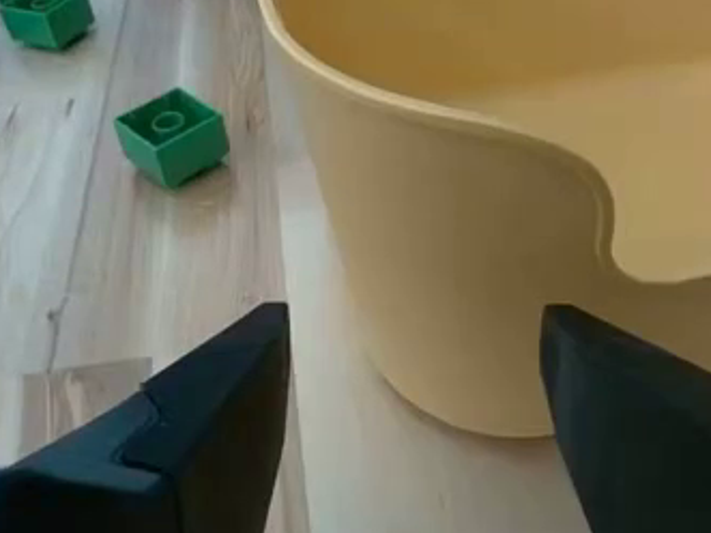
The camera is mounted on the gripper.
To get the green block at (170, 132) more centred, should the arm rotate the camera a bit left? -> yes
Right or left: which direction should I push the green block at (170, 132) to close its gap with the photo's centre line? -> right
